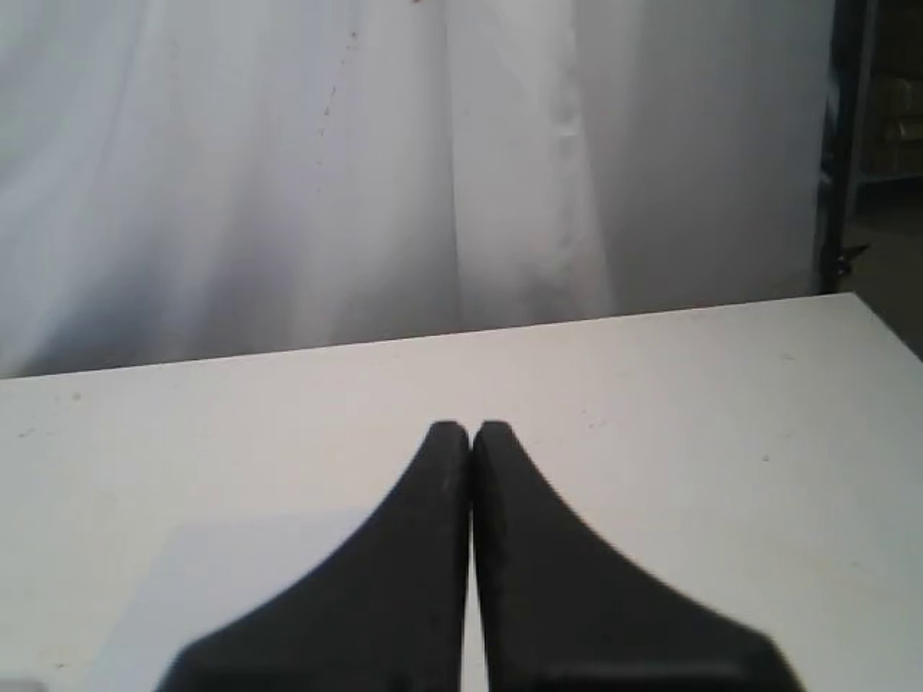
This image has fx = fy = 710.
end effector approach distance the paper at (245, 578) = 275 mm
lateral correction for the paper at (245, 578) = left
